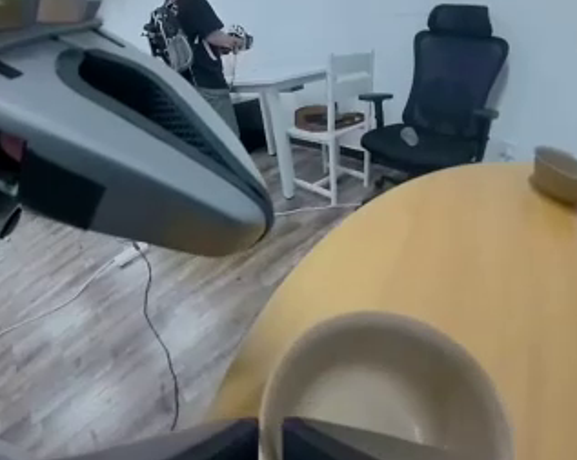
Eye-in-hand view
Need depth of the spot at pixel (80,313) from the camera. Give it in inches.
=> About 48.1 inches from the camera.
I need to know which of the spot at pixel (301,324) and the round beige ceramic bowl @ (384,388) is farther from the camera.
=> The spot at pixel (301,324), I'd say.
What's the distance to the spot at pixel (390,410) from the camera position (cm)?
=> That's 13.1 centimeters.
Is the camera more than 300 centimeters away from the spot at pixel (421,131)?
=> no
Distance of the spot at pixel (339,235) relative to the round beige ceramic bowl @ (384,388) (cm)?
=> I'd say 18.2 centimeters.
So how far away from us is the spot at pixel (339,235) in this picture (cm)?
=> I'd estimate 29.8 centimeters.
